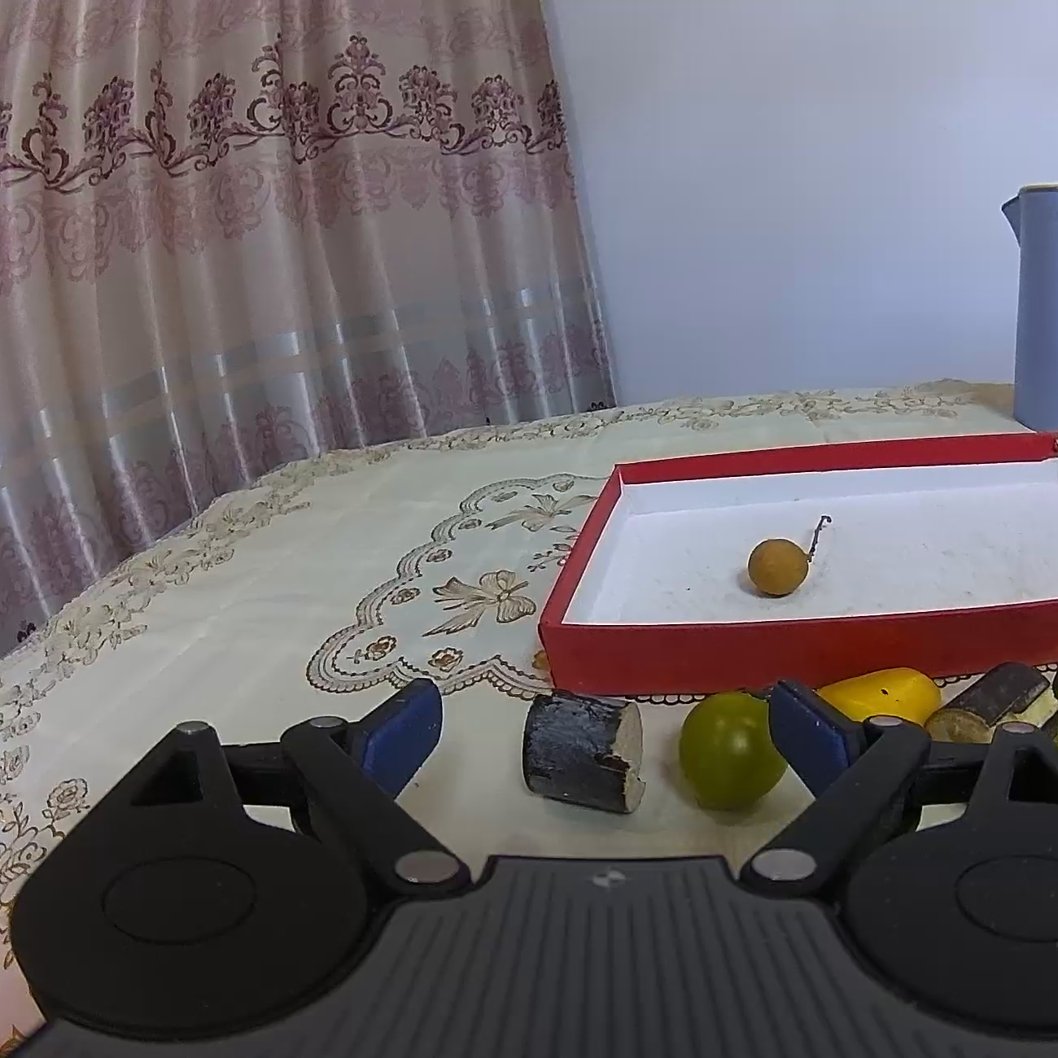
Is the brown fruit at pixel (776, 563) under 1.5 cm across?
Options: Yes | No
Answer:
No
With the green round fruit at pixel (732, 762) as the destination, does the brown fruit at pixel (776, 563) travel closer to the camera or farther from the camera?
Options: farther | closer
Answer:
closer
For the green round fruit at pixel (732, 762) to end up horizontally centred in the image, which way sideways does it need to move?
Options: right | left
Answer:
left
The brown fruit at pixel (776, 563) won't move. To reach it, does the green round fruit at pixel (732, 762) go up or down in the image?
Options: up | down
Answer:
up
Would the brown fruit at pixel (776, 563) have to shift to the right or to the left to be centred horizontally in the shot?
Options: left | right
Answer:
left
